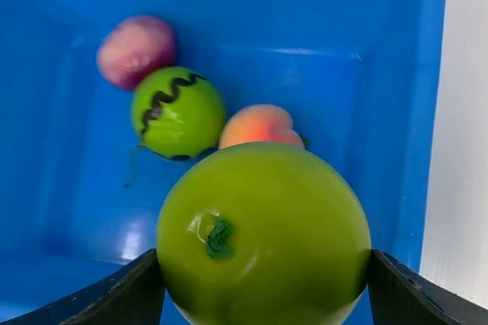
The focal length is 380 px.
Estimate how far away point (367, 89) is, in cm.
35.7
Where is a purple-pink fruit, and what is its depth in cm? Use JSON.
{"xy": [139, 47], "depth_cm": 33.7}
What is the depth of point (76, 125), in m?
0.401
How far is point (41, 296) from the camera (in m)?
0.288
